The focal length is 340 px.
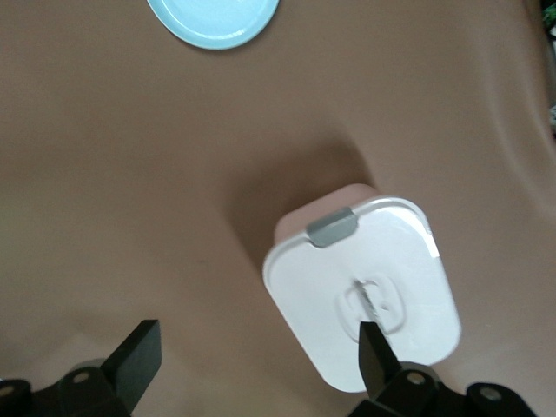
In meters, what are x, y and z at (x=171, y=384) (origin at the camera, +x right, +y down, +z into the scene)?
(-0.243, 0.383, 0.744)

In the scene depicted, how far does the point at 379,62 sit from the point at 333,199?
0.720 feet

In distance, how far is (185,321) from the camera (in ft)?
2.218

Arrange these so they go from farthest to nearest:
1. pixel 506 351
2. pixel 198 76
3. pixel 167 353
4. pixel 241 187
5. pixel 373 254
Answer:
pixel 506 351 → pixel 167 353 → pixel 241 187 → pixel 198 76 → pixel 373 254

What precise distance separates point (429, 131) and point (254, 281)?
411mm

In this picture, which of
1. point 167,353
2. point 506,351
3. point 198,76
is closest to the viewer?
point 198,76

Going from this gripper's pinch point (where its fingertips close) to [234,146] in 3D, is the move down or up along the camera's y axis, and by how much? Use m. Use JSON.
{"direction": "up", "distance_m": 0.168}

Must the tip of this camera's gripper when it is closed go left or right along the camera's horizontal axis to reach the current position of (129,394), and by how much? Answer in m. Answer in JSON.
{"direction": "left", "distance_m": 0.045}

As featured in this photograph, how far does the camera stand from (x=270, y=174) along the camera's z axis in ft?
1.856

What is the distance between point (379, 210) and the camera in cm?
43.6

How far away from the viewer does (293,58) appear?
1.629ft

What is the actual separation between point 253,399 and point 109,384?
0.783m

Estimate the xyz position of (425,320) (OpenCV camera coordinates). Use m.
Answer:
(0.226, 0.169, 0.523)

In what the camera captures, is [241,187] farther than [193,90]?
Yes

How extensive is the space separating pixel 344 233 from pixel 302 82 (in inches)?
9.45

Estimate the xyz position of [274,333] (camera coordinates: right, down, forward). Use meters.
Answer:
(-0.014, 0.254, 0.707)

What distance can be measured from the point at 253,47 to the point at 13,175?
0.428 metres

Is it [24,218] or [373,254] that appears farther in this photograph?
[24,218]

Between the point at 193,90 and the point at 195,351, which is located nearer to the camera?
the point at 193,90

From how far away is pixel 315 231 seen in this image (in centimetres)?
43.8

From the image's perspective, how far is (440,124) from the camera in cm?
55.5

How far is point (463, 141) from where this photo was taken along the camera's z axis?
0.570 m

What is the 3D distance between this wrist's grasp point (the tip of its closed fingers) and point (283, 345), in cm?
60.3

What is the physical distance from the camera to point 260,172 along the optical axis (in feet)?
1.846

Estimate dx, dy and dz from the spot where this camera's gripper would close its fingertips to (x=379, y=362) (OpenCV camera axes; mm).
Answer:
(45, -10, -47)

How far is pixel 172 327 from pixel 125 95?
0.448 m

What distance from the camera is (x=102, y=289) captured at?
24.78 inches
